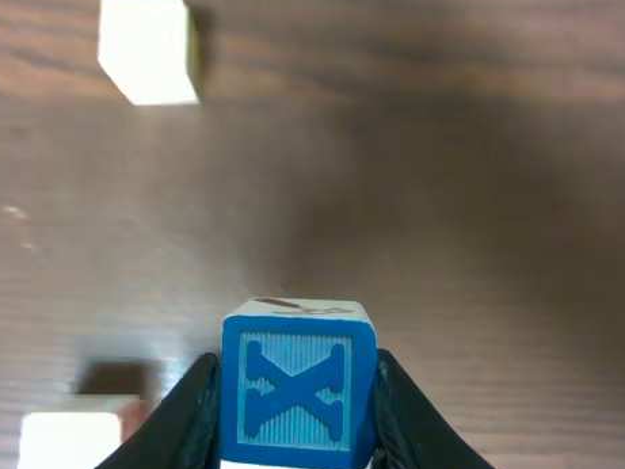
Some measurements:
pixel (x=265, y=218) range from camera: 18.6 cm
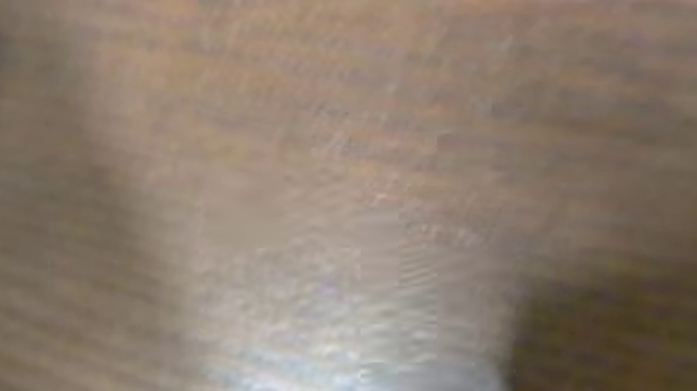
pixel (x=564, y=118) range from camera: 13.7 cm
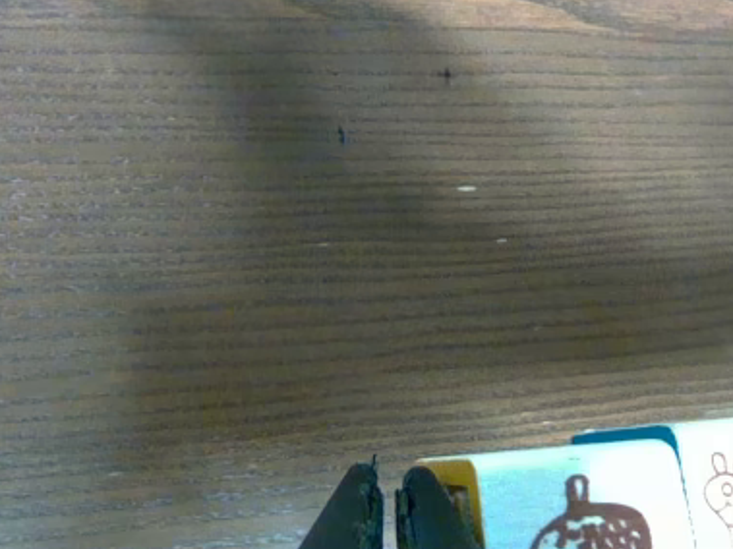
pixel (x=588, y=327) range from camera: 17.9 cm
